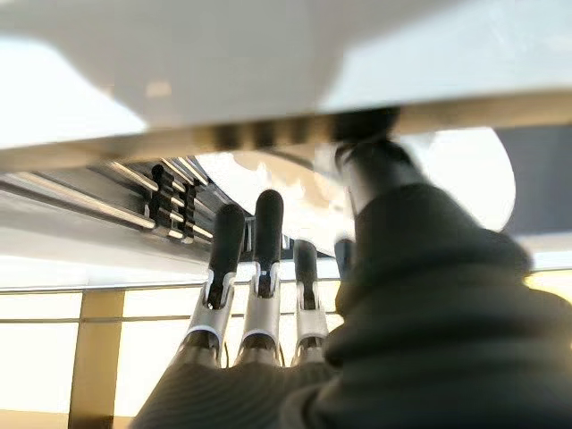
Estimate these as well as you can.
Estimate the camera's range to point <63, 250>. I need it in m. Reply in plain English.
The estimated depth of point <63, 250> from the camera is 0.16 m.
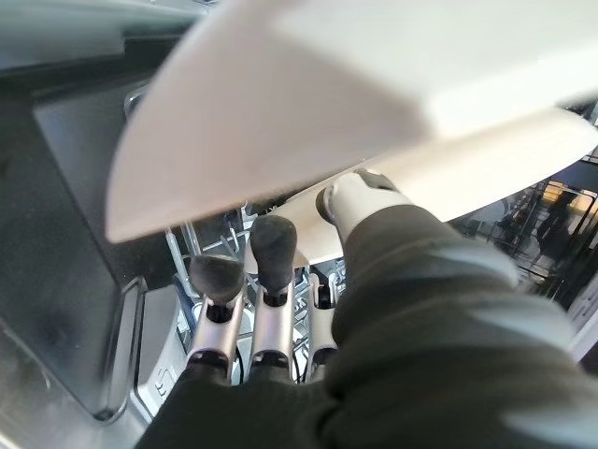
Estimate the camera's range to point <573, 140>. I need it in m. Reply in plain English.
The estimated depth of point <573, 140> from the camera is 0.14 m.
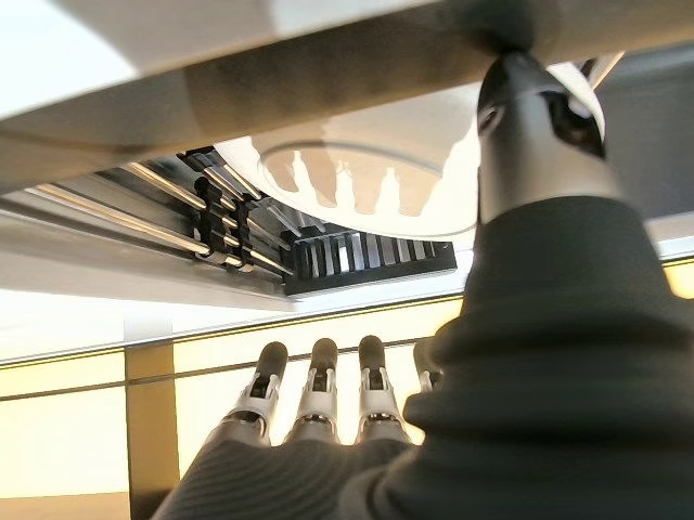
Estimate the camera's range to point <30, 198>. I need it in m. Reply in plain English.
The estimated depth of point <30, 198> from the camera is 0.14 m.
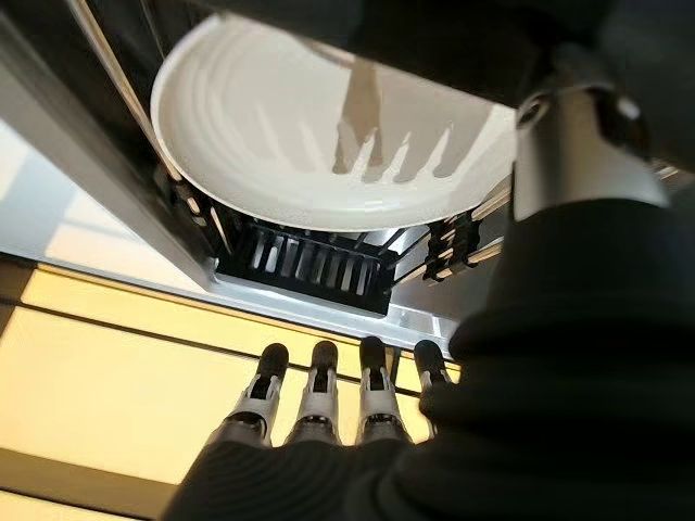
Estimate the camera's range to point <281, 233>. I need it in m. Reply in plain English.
The estimated depth of point <281, 233> from the camera is 0.38 m.
